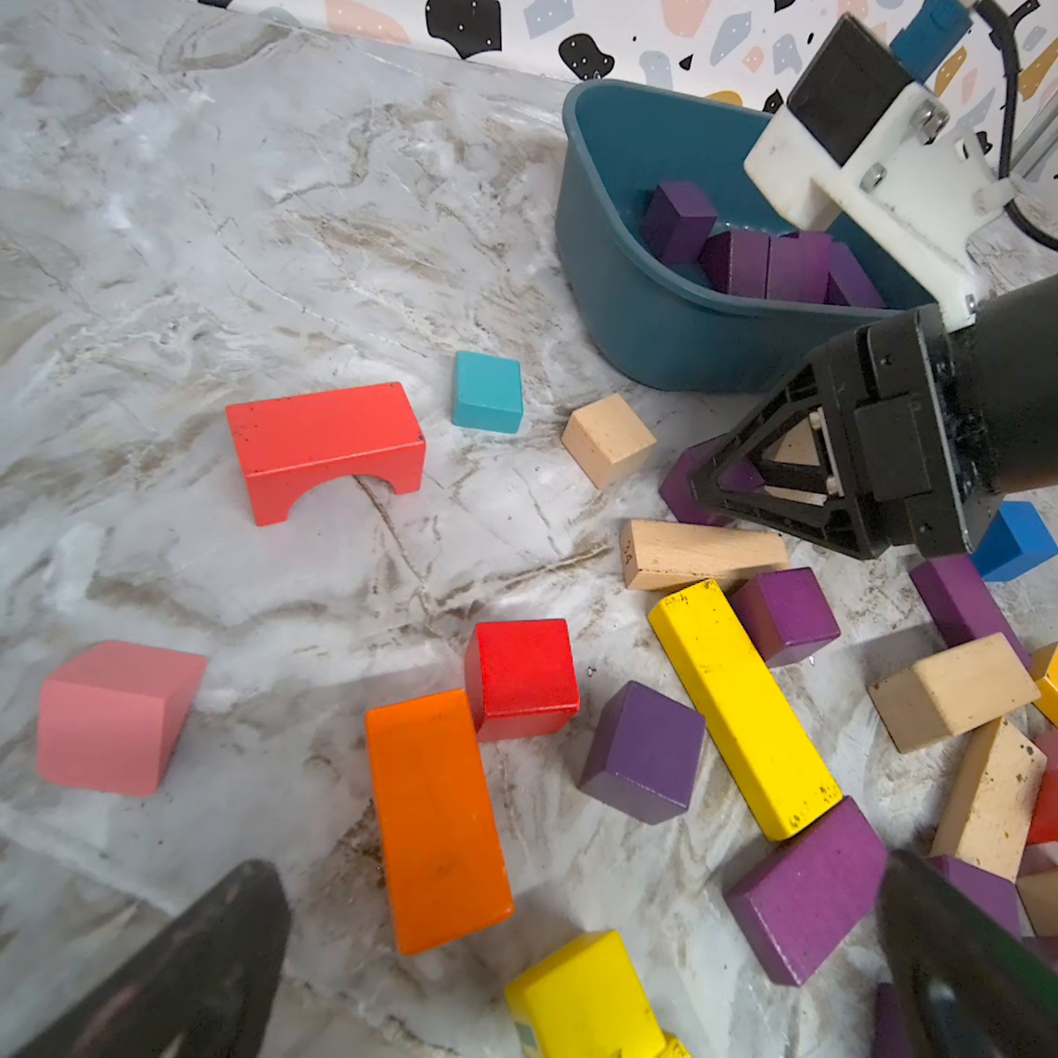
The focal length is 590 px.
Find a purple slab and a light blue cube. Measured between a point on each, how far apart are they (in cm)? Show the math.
Purple slab: pixel (800, 901), depth: about 19.1 cm
Light blue cube: pixel (489, 380), depth: about 25.0 cm
Offset in the image plane: about 20.4 cm
Depth offset = 25.0 - 19.1 = 5.9 cm
Straight-line distance = sqrt(offset in the image plane^2 + depth offset^2) = sqrt(20.4^2 + 5.9^2) = 21.2 cm
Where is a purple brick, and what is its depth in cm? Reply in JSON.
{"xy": [642, 762], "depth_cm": 18.7}
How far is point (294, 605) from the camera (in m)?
0.196
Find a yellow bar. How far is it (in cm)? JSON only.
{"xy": [789, 787], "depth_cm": 20.7}
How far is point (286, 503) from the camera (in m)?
0.203
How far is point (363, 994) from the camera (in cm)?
15.6
